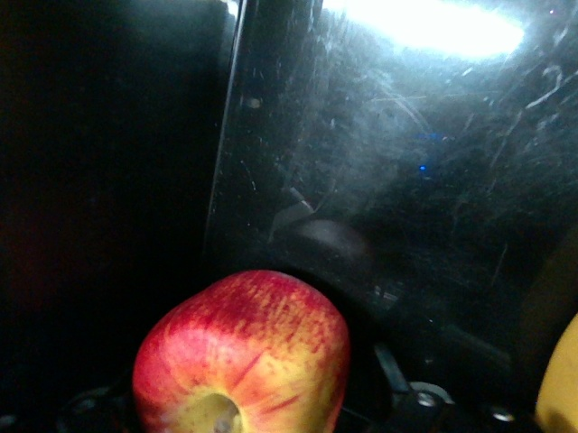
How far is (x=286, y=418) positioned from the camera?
10.2cm

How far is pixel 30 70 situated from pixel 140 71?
0.03 metres

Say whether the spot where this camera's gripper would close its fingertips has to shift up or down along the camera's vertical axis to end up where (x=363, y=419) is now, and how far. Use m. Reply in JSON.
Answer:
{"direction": "down", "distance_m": 0.030}

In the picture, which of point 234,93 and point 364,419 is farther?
point 364,419

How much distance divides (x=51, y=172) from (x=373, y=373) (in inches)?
5.25

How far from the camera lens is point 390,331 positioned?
0.471ft

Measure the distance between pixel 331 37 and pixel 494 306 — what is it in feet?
0.37

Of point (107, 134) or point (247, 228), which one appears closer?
point (107, 134)

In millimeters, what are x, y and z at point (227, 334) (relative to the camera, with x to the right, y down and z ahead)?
(-20, 35, 107)

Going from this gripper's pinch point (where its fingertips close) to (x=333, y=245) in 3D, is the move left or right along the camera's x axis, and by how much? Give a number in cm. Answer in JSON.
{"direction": "right", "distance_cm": 2.7}

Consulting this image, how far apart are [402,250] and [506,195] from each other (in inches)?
1.55

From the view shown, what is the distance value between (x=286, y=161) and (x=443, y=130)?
5.9 centimetres

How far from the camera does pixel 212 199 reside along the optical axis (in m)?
0.16

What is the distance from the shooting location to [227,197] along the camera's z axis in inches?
6.07

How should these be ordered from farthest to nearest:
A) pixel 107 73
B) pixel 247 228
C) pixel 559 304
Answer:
1. pixel 247 228
2. pixel 559 304
3. pixel 107 73

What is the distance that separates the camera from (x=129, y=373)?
0.12 metres

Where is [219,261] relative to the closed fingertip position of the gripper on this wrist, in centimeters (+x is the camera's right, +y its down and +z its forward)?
(-2.4, -4.3, 0.1)

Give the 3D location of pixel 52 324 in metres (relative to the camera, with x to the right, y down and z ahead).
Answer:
(-0.074, 0.032, 0.107)

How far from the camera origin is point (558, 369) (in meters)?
0.11

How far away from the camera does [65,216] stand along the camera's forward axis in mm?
99

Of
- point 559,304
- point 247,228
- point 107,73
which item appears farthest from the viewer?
point 247,228

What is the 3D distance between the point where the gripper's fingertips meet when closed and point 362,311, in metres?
0.05

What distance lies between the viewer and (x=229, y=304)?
116 mm

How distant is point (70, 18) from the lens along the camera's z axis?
8.3 cm

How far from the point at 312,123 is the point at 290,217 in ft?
0.13

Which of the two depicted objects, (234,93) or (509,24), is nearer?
(509,24)

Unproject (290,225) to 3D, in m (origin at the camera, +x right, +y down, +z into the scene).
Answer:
(-0.001, 0.002, 0.148)
